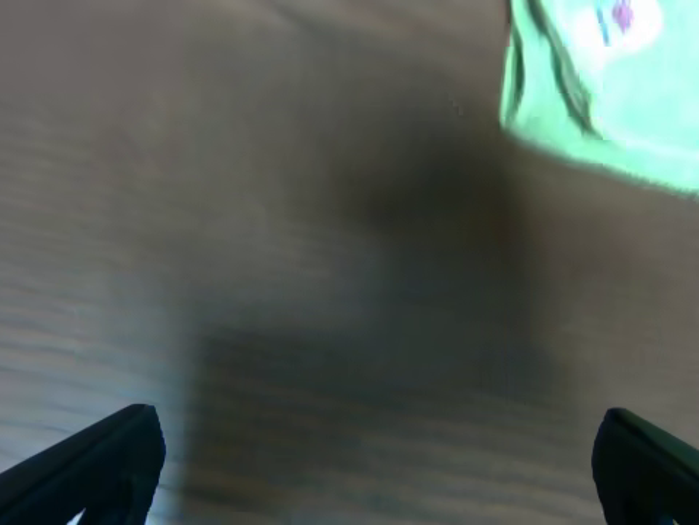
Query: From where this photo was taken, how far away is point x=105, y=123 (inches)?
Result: 6.4 in.
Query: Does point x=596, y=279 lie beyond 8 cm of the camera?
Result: Yes.
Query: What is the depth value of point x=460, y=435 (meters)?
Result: 0.152 m.
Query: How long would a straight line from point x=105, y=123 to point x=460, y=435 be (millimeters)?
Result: 157 mm.
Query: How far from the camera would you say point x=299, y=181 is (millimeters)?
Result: 166 mm.
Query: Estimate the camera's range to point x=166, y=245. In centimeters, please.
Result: 15.4 cm.
